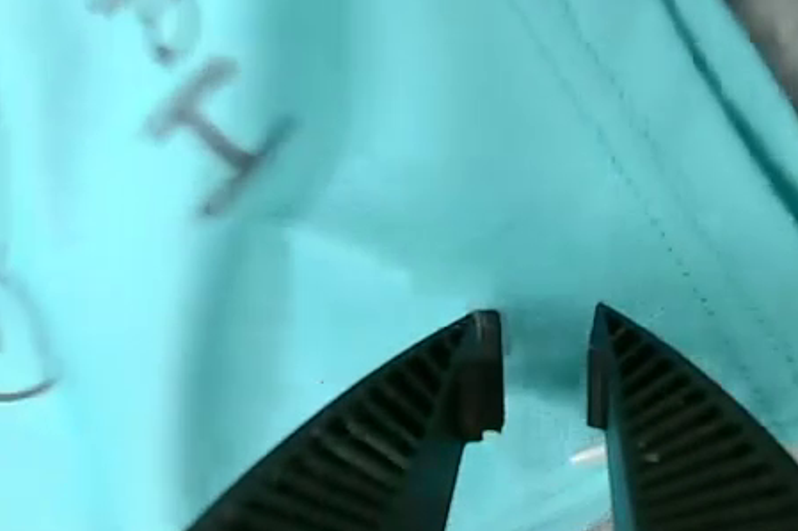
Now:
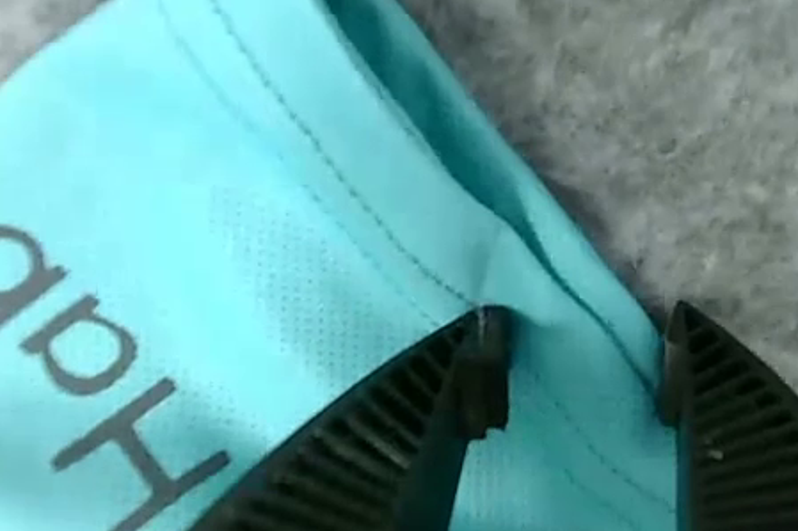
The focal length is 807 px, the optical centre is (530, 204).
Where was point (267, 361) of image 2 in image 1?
[367, 106]
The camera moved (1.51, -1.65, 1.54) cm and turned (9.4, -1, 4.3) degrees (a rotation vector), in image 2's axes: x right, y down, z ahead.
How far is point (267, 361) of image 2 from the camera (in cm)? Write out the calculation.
Same point in image 1: (367, 106)
Lens distortion: small
Without the rotation = (367, 106) rotated by (-9.4, 1, -4.3) degrees = (381, 251)
Disparity in x = 381 - 267 = 114 px
Pixels from centre = 381 - 530 = -149 px
Depth = (focal length * move right - pixels from centre * move ahead) / disparity = (807 * 1.51 - (-149) * 1.54) / 114 = (1218.57 - (-229.46)) / 114 = 1448.03 / 114 = 12.7 cm
